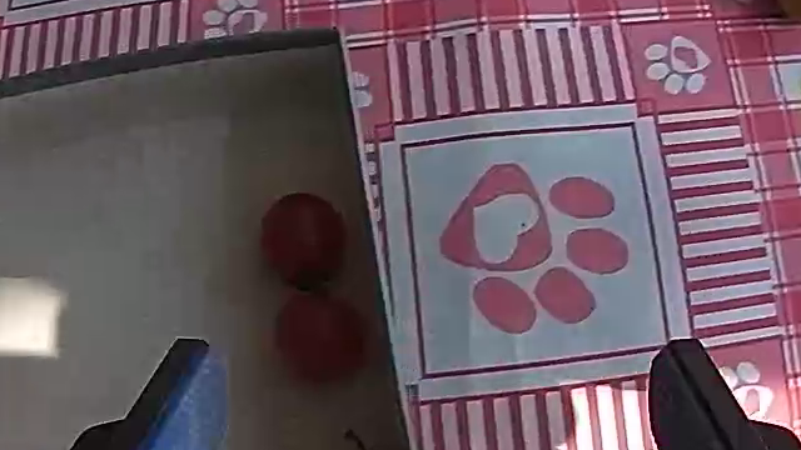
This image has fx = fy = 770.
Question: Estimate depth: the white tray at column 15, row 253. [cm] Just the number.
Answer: 19.8

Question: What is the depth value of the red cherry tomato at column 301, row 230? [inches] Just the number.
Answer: 7.2

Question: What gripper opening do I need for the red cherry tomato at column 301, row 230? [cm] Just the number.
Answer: 2.1

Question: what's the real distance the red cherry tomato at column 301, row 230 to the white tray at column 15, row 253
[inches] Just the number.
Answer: 3.5

